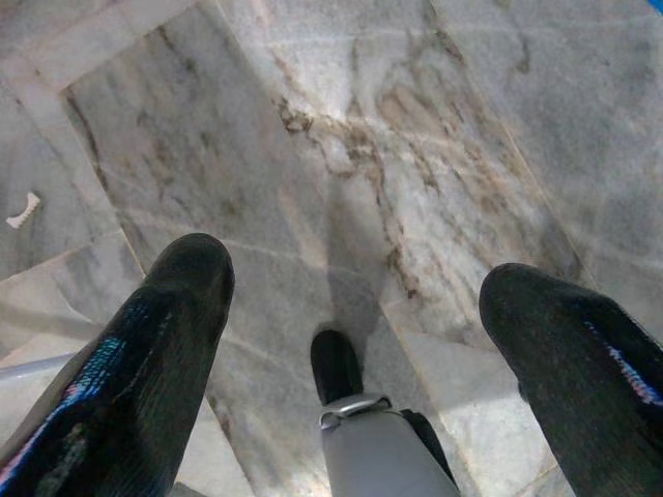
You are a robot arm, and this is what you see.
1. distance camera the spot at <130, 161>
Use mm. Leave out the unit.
680
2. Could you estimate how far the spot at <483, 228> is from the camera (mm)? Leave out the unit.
671
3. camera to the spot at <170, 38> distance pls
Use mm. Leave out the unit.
690
